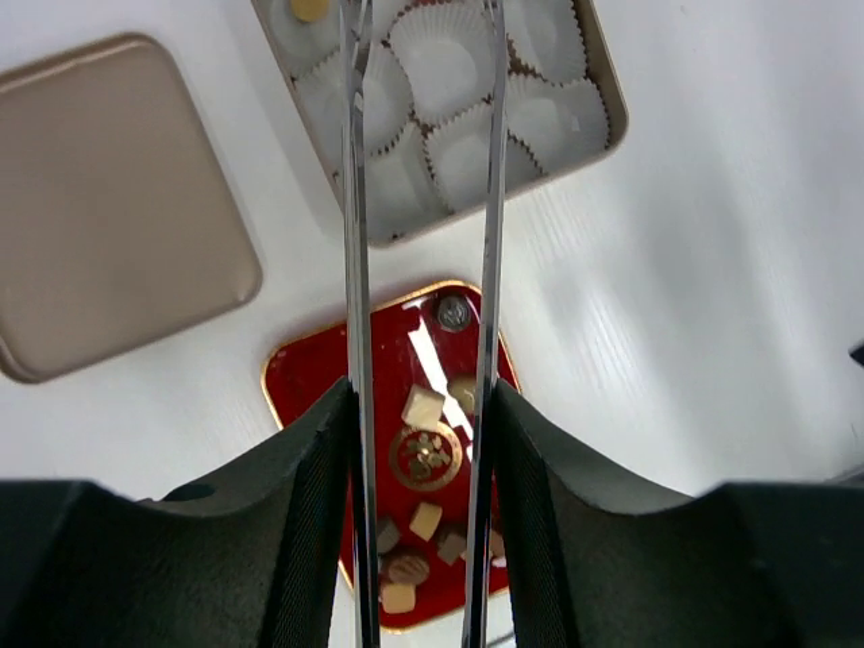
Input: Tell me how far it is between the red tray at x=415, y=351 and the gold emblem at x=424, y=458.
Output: around 8.1cm
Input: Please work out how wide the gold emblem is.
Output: around 5.5cm
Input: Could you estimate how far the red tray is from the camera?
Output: around 38.2cm
